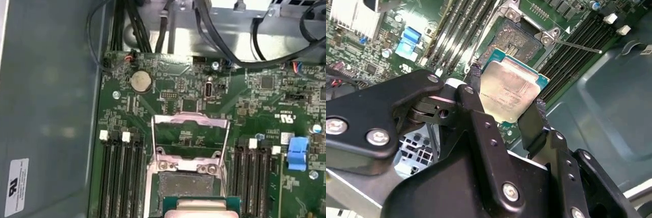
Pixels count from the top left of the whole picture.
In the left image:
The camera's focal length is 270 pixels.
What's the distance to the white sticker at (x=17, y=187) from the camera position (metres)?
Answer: 0.145 m
